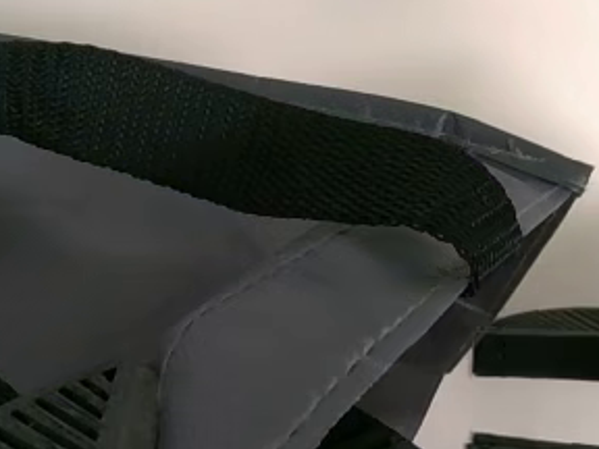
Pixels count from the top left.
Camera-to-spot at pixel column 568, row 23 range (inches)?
18.9 in
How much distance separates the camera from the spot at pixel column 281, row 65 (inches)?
16.2 in
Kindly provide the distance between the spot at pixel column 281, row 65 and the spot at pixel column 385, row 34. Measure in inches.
2.5 in
